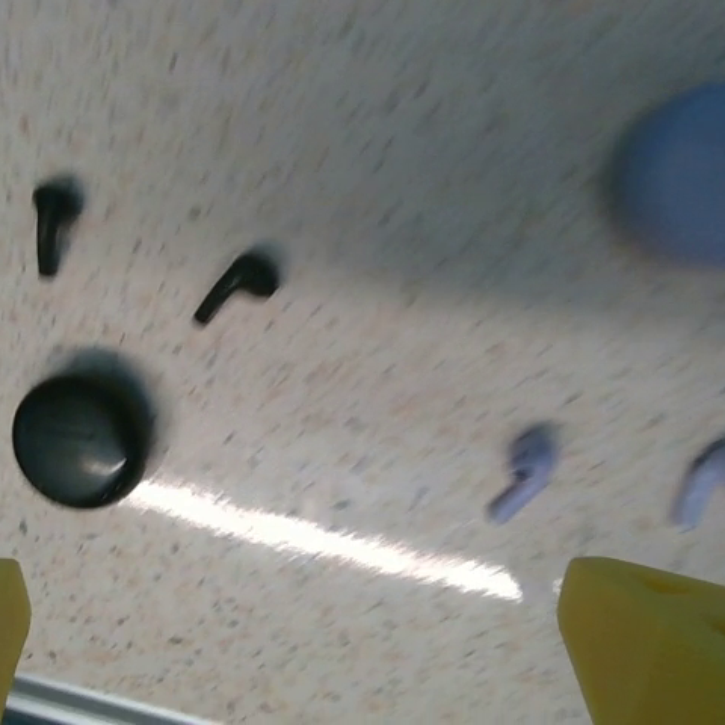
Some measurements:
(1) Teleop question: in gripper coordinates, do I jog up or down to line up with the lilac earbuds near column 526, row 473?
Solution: In the gripper frame, pointing straight at the lilac earbuds near column 526, row 473 requires the gripper to move down.
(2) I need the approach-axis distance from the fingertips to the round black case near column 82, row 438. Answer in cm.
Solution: Looks like 9.8 centimetres.
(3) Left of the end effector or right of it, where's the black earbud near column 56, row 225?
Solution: Left, no doubt.
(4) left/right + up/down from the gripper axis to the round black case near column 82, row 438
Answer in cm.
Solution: It's 6.9 centimetres to the left and 3.6 centimetres down in the gripper's frame.
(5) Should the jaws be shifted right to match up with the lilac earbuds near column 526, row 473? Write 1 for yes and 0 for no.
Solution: 1
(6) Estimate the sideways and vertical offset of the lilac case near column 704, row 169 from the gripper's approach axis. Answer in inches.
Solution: The alignment correction needed for the lilac case near column 704, row 169 in the gripper's own frame is 4.2 inches to the right and 2.0 inches up.
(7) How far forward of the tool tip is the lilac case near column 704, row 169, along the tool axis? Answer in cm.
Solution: 9.1 centimetres.
